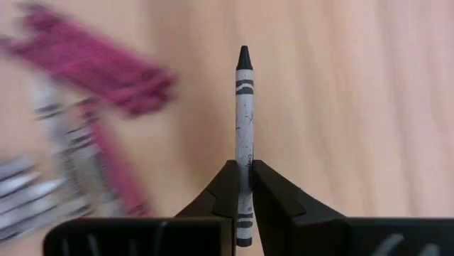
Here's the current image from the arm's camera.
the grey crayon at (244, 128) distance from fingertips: 2 cm
